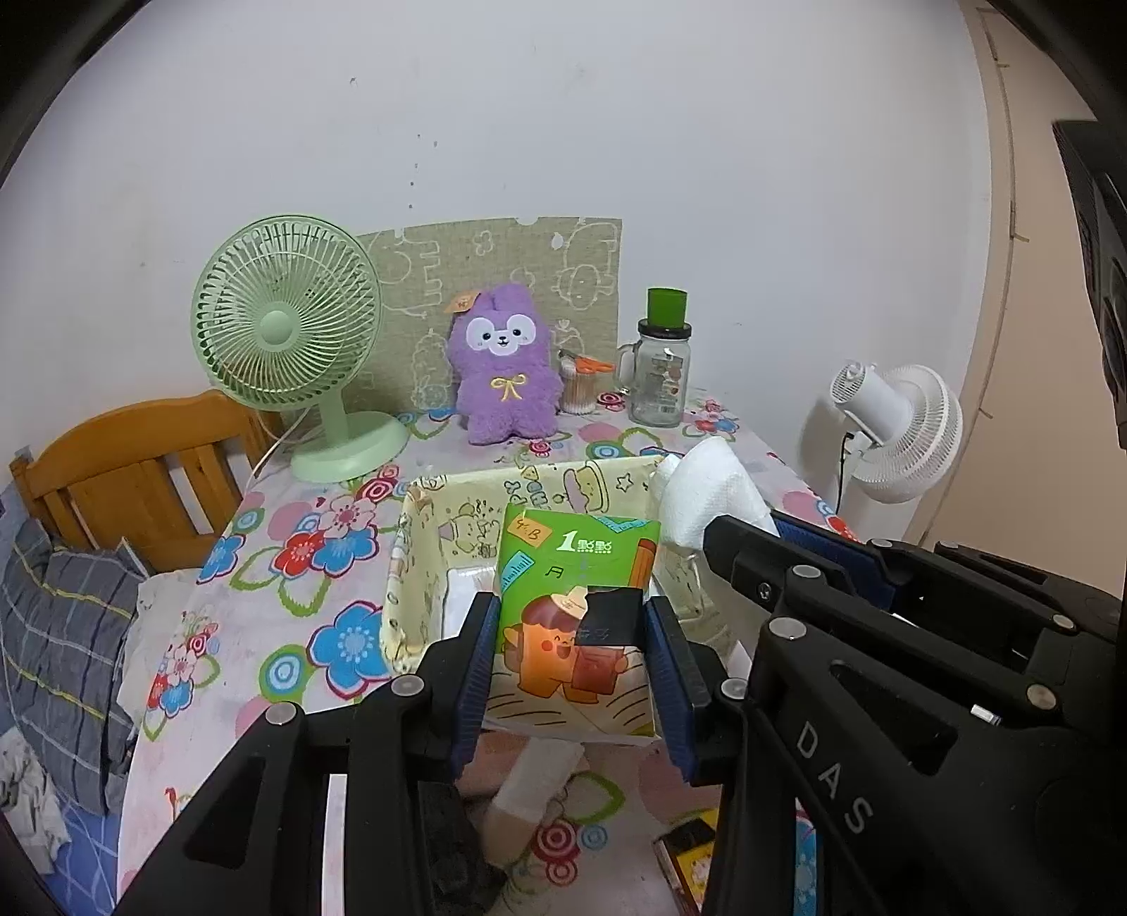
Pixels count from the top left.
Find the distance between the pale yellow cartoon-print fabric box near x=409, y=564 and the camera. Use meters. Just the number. 0.248
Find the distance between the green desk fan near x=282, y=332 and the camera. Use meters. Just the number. 0.330
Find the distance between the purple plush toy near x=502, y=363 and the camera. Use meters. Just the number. 0.520
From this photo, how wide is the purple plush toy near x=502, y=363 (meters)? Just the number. 0.128
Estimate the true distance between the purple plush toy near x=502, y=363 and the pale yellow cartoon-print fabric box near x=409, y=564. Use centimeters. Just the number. 34.0
